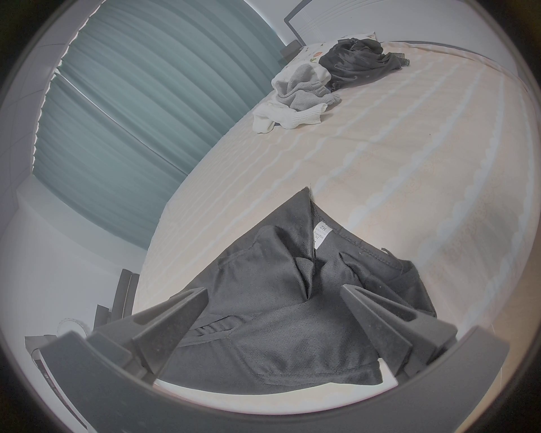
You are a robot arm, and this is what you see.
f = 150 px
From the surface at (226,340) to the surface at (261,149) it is 44.8 centimeters.
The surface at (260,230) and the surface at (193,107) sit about 159.6 centimeters from each other.
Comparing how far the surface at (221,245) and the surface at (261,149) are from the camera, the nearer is the surface at (221,245).
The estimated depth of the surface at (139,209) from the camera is 161.7 centimeters.
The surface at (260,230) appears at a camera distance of 23.4 centimeters.
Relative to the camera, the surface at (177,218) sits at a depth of 68.8 centimeters.
